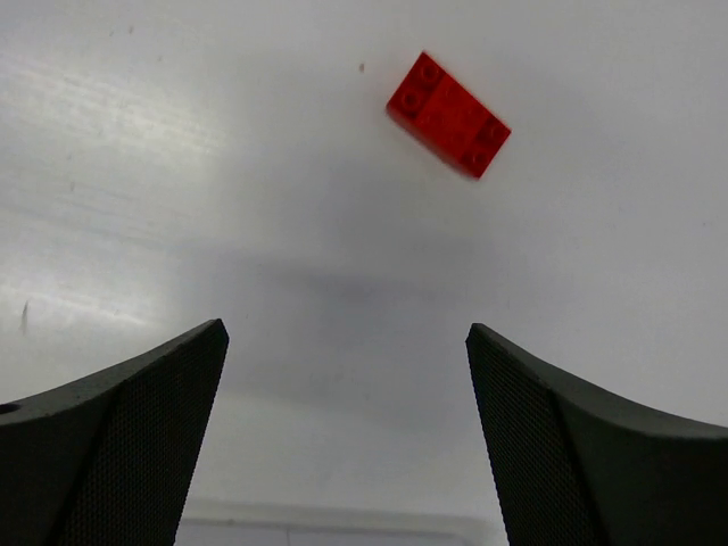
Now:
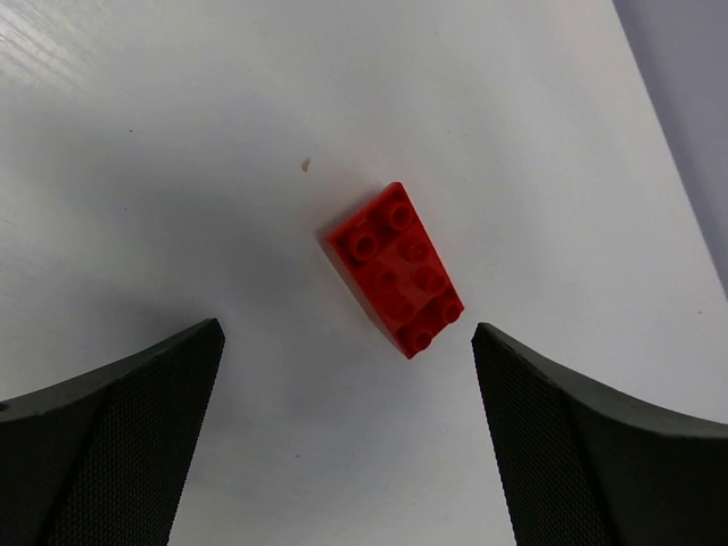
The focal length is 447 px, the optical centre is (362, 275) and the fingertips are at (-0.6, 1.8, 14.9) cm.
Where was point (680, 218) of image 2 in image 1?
out of view
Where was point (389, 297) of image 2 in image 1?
[444, 133]
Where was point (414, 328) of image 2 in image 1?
[472, 151]
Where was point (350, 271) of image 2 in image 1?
[410, 122]
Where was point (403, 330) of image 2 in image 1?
[464, 156]
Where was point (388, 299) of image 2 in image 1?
[444, 135]
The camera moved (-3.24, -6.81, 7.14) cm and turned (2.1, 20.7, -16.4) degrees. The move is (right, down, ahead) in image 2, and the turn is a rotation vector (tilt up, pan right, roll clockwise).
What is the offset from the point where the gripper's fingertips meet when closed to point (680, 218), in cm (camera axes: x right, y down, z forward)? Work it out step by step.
Same point in image 1: out of view, so can't triangulate
Depth by eye ≈ 27.3 cm
Right of the camera ≈ 19.8 cm
Down from the camera ≈ -3.5 cm
Offset = (right, down, depth) - fingertips = (19.8, -3.5, 27.3) - (-0.6, 1.8, 14.9) = (20.4, -5.3, 12.4) cm
If I closed now, would that point be between the fingertips? no
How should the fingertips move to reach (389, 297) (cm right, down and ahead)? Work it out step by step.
Same point in image 1: (444, 133)
Lens distortion: small
With the camera's turn undone = (444, 133) rotated by (-2.1, -20.7, 16.4) degrees = (317, 158)
Parallax in y = 158 - 297 = -139 px
Pixels from centre = 158 - 275 = -117 px
Depth = (focal length * move down - pixels from centre * move ahead) / parallax = (447 * (-6.81) - (-117) * 7.14) / (-139) = (-3044.07 - (-835.38)) / (-139) = -2208.69 / (-139) = 15.9 cm
Right of the camera = (x - centre x) * depth / focal length = (389 - 362) * 15.9 / 447 = 1.0 cm
Down from the camera = (y - centre y) * depth / focal length = (297 - 275) * 15.9 / 447 = 0.8 cm
Offset = (right, down, depth) - fingertips = (1.0, 0.8, 15.9) - (-0.6, 1.8, 14.9) = (1.6, -1.0, 1.0) cm
If I closed now, would that point be between the fingertips? maybe
